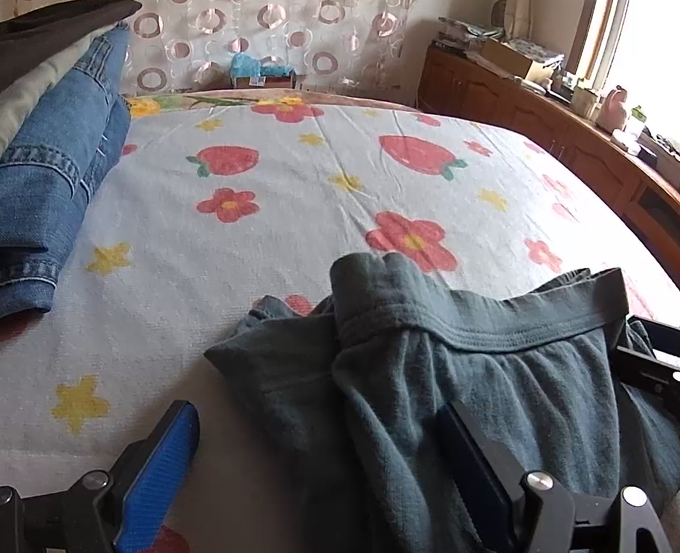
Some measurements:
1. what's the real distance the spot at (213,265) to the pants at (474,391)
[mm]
Around 122 mm, point to point.
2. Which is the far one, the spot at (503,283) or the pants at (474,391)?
That would be the spot at (503,283).
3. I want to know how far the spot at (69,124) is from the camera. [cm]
12.4 cm from the camera.
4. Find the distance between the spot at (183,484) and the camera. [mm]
Maybe 94 mm.
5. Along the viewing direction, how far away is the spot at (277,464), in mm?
Roughly 105 mm from the viewpoint.
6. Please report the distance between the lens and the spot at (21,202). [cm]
Around 10.0 cm.
